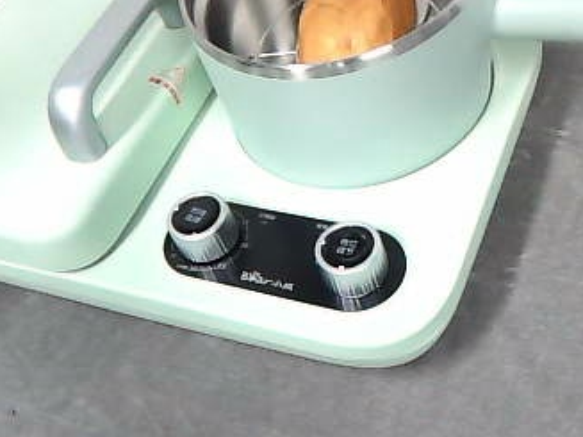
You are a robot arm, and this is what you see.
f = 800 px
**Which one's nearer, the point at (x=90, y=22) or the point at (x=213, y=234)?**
point at (x=213, y=234)

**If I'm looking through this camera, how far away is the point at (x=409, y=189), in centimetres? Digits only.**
42.1

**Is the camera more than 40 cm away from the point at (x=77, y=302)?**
yes

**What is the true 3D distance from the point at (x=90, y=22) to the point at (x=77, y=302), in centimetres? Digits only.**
17.5

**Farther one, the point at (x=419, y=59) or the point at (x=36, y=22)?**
point at (x=36, y=22)

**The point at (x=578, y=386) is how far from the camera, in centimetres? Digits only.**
38.6

